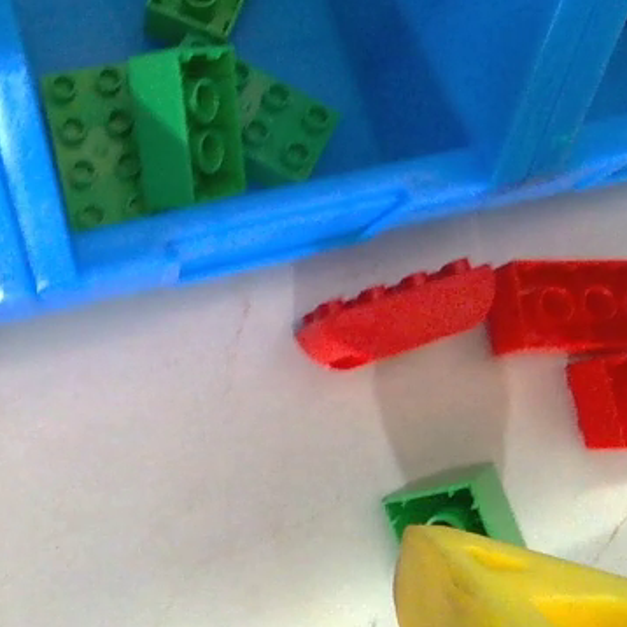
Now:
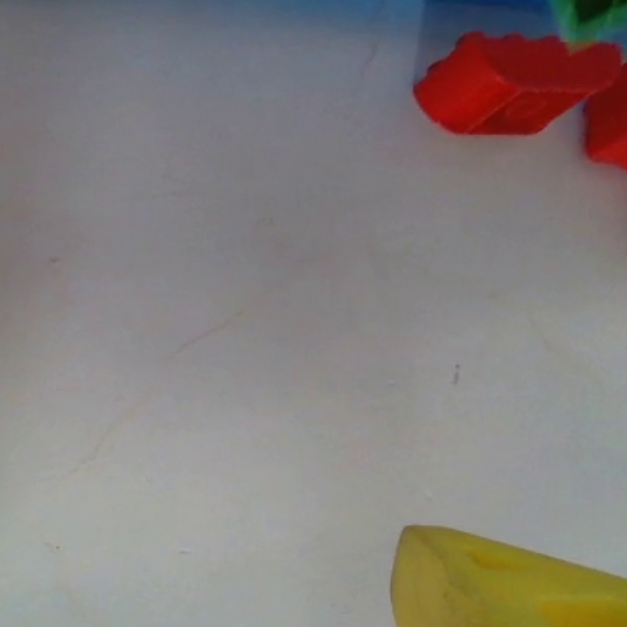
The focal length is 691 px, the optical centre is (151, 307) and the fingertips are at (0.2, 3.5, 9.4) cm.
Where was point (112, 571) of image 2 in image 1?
out of view
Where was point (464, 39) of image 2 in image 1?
[325, 305]
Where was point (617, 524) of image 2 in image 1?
out of view
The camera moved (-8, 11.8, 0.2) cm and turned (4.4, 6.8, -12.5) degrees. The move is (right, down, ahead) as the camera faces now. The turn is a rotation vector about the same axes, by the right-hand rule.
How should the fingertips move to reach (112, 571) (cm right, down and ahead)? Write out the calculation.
Same point in image 1: out of view, so can't triangulate
Estimated depth: about 18.3 cm
Right of the camera = (x - centre x) * depth / focal length = (112 - 151) * 18.3 / 691 = -1.0 cm
Down from the camera = (y - centre y) * depth / focal length = (571 - 307) * 18.3 / 691 = 7.0 cm
From the fingertips = (right, down, depth) - fingertips = (-1.0, 7.0, 18.3) - (0.2, 3.5, 9.4) = (-1.2, 3.5, 8.9) cm
If I closed now, would that point be between the fingertips? no
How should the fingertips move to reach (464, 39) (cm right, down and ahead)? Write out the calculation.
Same point in image 1: (325, 305)
Lens distortion: small
With the camera's turn undone = (325, 305) rotated by (-4.4, -6.8, 12.5) degrees = (232, 386)
Shift in y = 386 - 39 = 347 px
Pixels from centre = 386 - 307 = 79 px
Depth = (focal length * move down - pixels from centre * move ahead) / shift = (691 * 11.8 - 79 * 0.2) / 347 = (8153.8 - 15.8) / 347 = 8138 / 347 = 23.5 cm
Right of the camera: about 10.7 cm
Down from the camera: about -9.2 cm
From the fingertips = (right, down, depth) - fingertips = (10.7, -9.2, 23.5) - (0.2, 3.5, 9.4) = (10.5, -12.7, 14.1) cm
If I closed now, would that point be between the fingertips? no
